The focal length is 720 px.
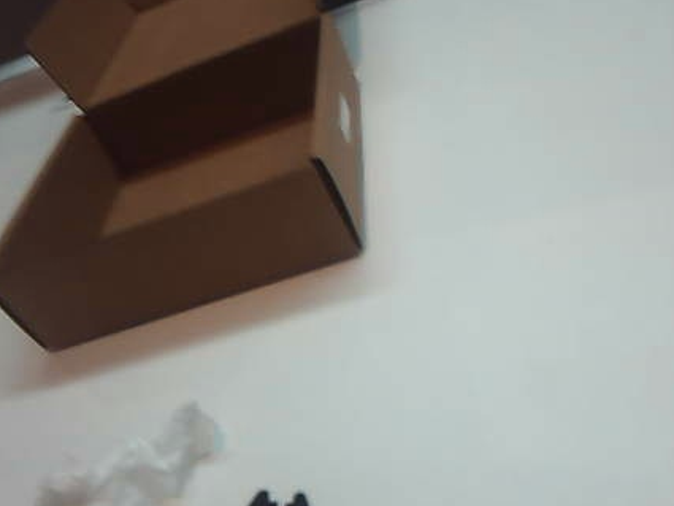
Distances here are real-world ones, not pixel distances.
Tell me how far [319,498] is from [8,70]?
808 millimetres

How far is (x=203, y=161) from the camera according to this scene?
0.527 metres

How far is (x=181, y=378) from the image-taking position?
0.364 m

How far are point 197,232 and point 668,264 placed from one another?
21.9cm

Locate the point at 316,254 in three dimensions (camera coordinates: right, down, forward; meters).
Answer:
(-0.011, 0.001, 0.375)

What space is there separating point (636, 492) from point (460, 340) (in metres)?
0.095

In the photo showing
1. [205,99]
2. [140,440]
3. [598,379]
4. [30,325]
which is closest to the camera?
[598,379]

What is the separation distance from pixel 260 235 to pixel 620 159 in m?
0.181

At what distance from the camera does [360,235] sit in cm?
37.3

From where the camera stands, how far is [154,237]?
1.214ft

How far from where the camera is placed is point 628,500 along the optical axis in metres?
0.232

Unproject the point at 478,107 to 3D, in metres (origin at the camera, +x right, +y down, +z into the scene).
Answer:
(0.085, -0.088, 0.432)

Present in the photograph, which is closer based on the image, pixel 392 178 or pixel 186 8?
pixel 392 178

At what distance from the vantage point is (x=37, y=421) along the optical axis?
1.268 ft

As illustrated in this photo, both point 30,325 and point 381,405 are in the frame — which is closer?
point 381,405

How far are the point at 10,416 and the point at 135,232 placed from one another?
0.422 feet

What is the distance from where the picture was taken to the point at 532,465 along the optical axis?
0.254 metres

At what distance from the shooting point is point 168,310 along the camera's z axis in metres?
0.403

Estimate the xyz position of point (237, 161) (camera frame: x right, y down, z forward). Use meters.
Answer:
(-0.070, -0.064, 0.505)

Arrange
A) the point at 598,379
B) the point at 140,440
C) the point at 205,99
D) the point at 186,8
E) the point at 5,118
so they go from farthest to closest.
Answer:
the point at 5,118 > the point at 186,8 > the point at 205,99 > the point at 140,440 > the point at 598,379

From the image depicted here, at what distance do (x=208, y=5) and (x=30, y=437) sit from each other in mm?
372

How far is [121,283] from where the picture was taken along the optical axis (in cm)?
39.0

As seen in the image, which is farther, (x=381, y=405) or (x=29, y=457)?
(x=29, y=457)
